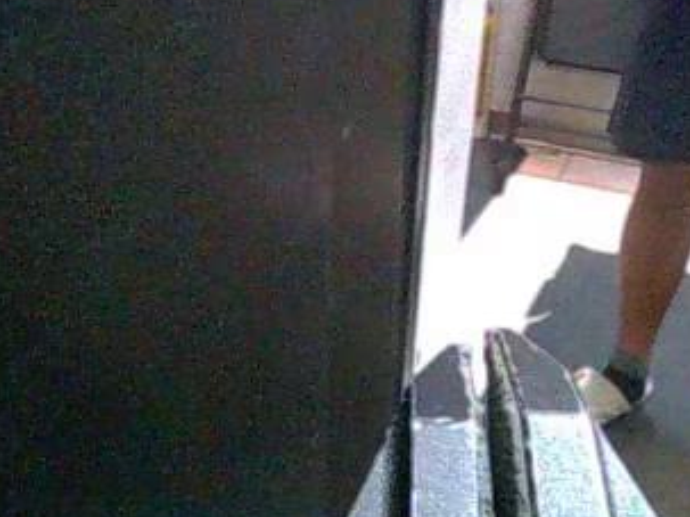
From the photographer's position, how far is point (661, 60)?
3.916 feet

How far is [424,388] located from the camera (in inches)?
3.84

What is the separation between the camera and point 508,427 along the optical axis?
8.7 centimetres

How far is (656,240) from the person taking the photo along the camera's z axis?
134.8 centimetres

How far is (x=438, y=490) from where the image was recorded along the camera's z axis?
81 mm

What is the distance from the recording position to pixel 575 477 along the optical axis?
0.08 meters
